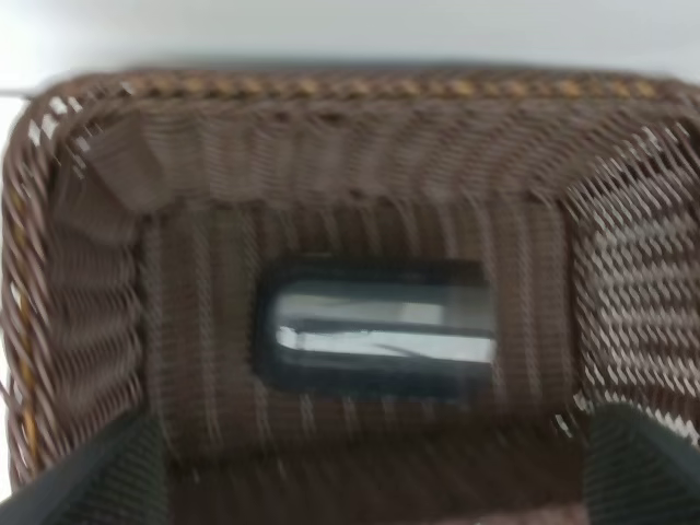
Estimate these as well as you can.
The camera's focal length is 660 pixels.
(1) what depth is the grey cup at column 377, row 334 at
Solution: 29.9 cm
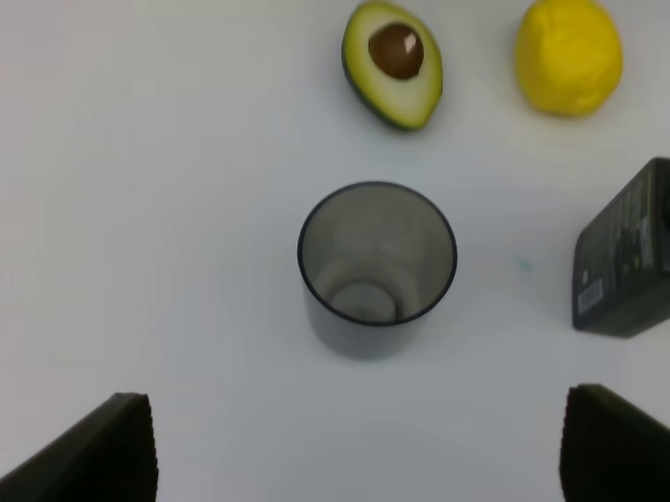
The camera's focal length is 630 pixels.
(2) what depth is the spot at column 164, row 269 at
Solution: 37.3 cm
